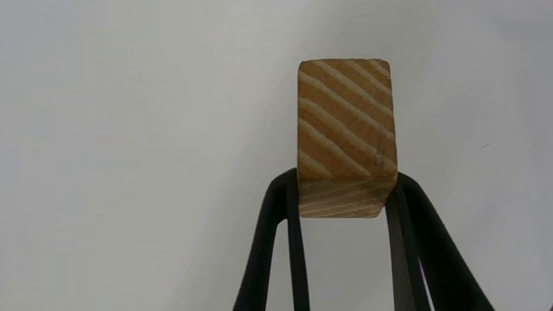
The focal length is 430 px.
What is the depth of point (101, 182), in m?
0.300
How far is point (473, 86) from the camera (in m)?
0.280
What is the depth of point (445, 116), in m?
0.287
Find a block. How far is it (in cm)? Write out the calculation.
Location: (345, 116)
Edges: (347, 59), (347, 217)
Size in the image = 217 − 59 = 158 px
Actual size ≈ 4.4 cm
Depth = focal length × actual size / size in the image = 430 × 4.4 / 158 = 12.0 cm
